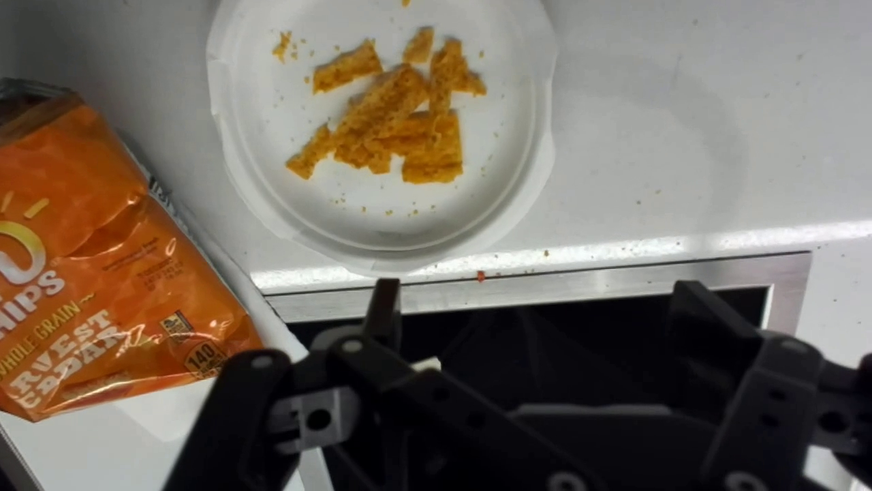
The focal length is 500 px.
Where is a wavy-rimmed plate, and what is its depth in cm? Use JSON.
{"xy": [477, 204], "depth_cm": 23.3}
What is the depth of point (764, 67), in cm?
20.8
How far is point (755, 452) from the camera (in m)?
0.075
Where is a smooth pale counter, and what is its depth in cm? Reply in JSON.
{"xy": [633, 136], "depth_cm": 22.2}
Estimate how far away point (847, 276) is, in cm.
24.9
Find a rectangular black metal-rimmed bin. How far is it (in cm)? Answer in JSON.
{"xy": [612, 284], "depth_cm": 25.5}
